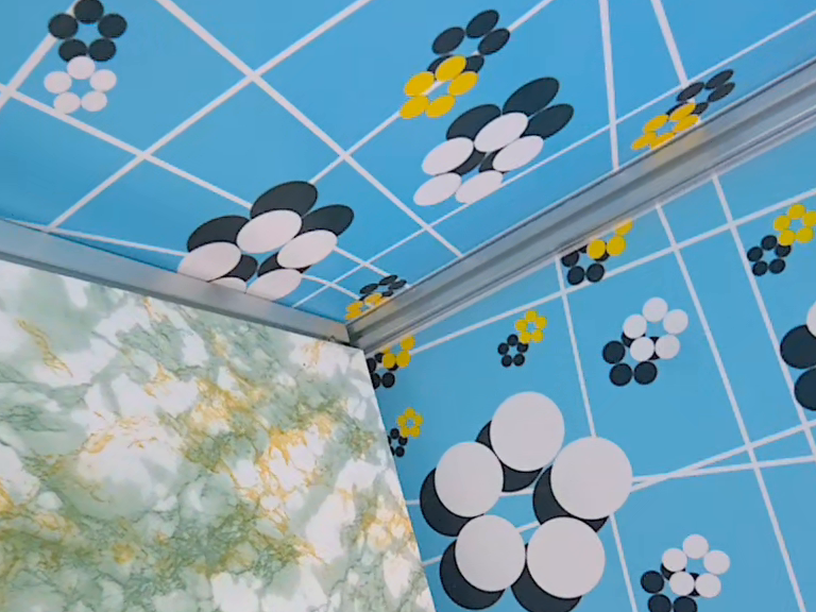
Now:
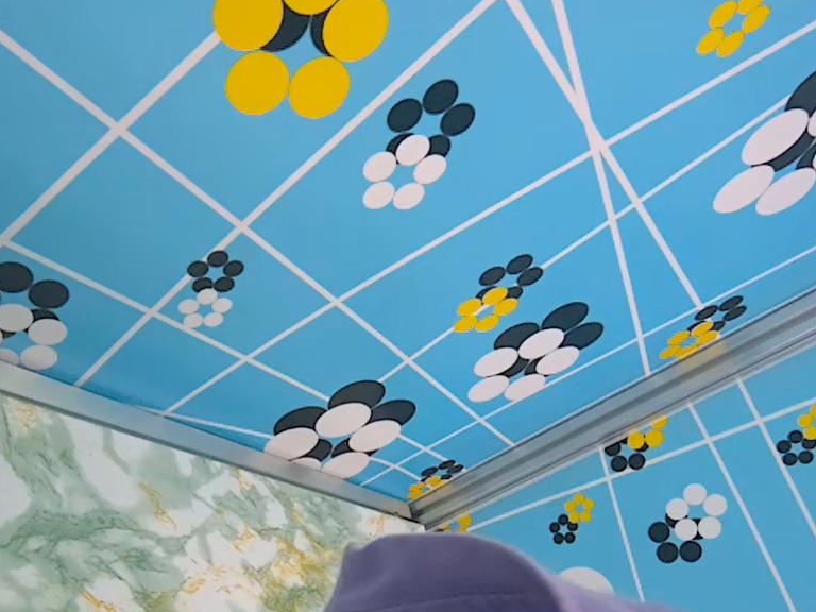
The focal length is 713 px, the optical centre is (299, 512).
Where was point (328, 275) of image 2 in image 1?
[241, 37]
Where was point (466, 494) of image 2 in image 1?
[410, 313]
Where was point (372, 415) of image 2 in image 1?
[303, 225]
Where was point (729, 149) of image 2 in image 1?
out of view
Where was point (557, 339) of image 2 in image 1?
[519, 126]
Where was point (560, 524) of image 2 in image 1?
[509, 345]
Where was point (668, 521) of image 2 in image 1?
[624, 340]
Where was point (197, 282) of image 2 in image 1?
[64, 46]
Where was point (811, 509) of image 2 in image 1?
[775, 324]
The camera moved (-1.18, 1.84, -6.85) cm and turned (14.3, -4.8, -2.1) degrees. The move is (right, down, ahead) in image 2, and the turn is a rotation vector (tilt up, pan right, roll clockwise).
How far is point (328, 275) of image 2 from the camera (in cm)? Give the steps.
In image 1: (241, 37)
Lens distortion: small, but non-square pixels can throw off triangulation
Estimated depth ≈ 50.6 cm
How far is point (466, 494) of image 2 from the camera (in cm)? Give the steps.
In image 1: (410, 313)
Lens distortion: small, but non-square pixels can throw off triangulation
Estimated depth ≈ 86.6 cm
